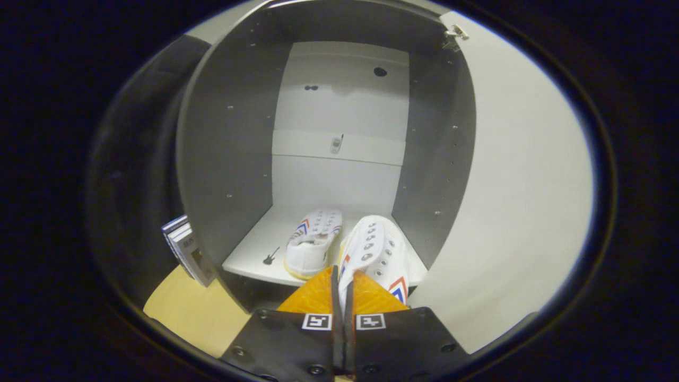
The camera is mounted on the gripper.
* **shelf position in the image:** [249, 254]
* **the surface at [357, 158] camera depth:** 42.9 cm
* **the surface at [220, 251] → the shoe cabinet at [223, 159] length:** 16.3 cm
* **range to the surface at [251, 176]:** 31.6 cm
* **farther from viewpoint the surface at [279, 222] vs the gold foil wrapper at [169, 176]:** Not visible
